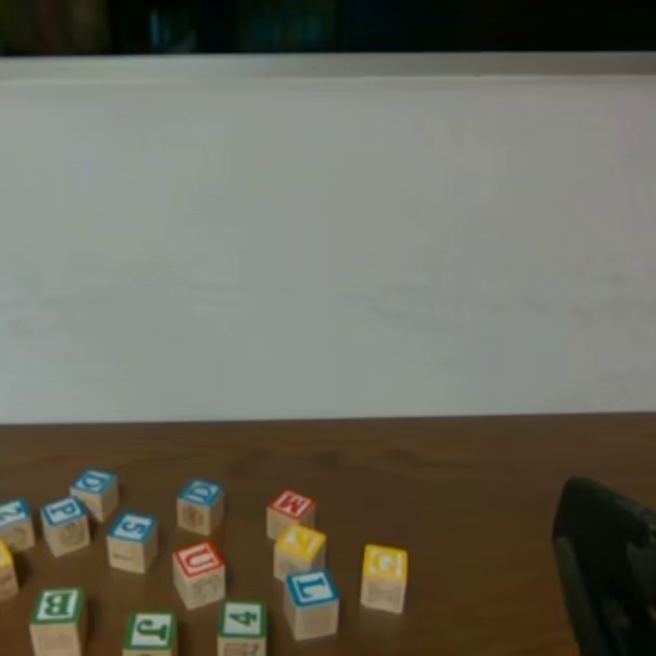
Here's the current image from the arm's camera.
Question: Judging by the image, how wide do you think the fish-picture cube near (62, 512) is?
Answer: approximately 34 millimeters

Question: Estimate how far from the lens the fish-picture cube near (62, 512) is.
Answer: approximately 472 millimeters

